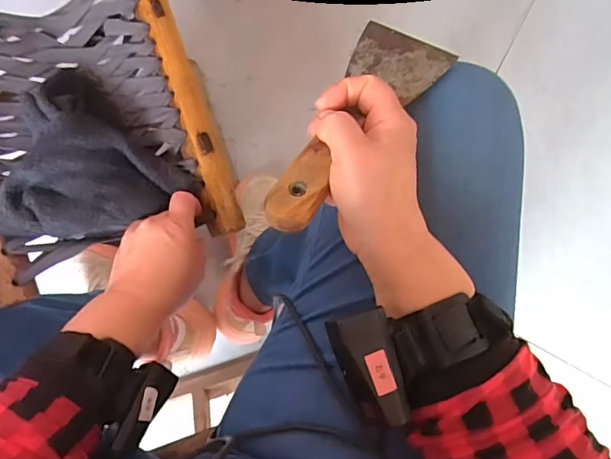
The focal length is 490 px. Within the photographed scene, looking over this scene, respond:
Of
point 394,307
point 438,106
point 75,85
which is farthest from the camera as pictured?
point 75,85

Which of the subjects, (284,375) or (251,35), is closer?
(284,375)

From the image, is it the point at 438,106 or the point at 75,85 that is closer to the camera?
the point at 438,106

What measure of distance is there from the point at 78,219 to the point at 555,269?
0.783 metres

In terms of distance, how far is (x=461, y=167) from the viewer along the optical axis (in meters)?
0.327

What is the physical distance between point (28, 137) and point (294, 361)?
1.067 feet

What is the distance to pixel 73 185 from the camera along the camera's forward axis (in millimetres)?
429

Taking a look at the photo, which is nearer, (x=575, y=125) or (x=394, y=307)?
(x=394, y=307)

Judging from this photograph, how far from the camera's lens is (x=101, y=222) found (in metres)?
0.441

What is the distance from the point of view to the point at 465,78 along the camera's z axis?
348 millimetres

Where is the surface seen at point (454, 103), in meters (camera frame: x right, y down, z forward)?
(0.104, -0.088, 0.339)

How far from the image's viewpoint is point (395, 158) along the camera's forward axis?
28.1 centimetres

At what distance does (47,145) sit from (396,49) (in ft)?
1.007

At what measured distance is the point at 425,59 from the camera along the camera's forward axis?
0.353 m

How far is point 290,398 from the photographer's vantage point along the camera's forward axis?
35.9 centimetres

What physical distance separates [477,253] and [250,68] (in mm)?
634

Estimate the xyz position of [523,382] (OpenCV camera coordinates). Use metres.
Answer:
(0.122, 0.086, 0.273)

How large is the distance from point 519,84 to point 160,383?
77.4 centimetres

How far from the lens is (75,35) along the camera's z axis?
0.496m

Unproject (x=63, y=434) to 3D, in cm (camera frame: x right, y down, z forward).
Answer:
(-14.7, 12.5, 29.6)

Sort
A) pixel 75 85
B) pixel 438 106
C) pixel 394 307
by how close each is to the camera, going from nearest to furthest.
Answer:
1. pixel 394 307
2. pixel 438 106
3. pixel 75 85

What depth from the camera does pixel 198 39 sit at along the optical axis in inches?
32.59

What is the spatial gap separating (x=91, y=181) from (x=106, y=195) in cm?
1.8
